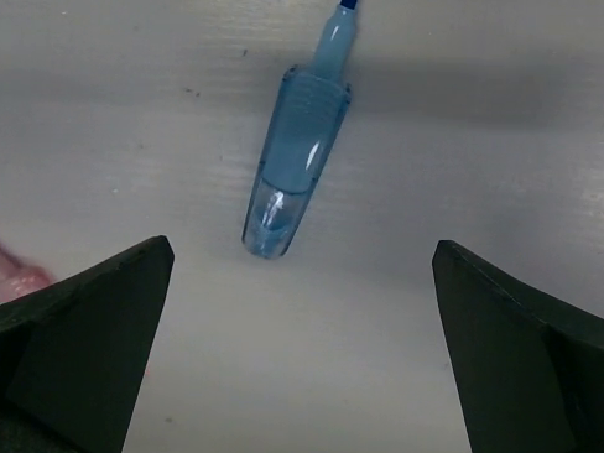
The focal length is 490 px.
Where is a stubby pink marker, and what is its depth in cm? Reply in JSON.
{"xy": [15, 279], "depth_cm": 23.2}
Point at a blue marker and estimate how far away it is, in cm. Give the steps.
Location: (312, 103)
Edge pixels: (274, 112), (336, 133)
Apparent span = sqrt((336 - 274)^2 + (133 - 112)^2) = 65 px
True span: about 2.5 cm
Depth = focal length * true span / apparent span = 490 * 2.5 / 65 = 18.8 cm
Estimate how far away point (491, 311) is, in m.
0.100
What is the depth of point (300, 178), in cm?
19.2
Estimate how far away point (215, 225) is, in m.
0.219
